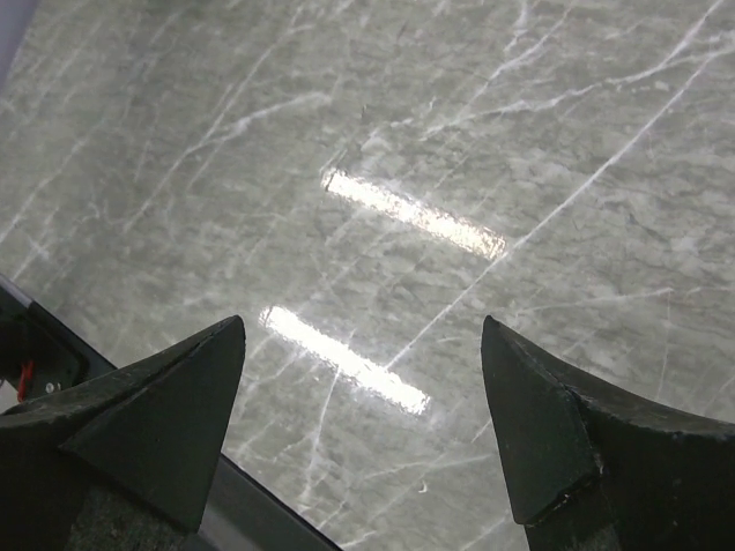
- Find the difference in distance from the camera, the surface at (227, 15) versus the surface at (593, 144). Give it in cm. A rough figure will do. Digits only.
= 14
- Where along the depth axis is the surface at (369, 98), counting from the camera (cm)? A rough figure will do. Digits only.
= 37
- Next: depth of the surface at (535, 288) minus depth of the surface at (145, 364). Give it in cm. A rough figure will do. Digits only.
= 20
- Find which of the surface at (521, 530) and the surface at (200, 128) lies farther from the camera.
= surface at (200, 128)
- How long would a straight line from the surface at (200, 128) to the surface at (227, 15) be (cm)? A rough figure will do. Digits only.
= 12
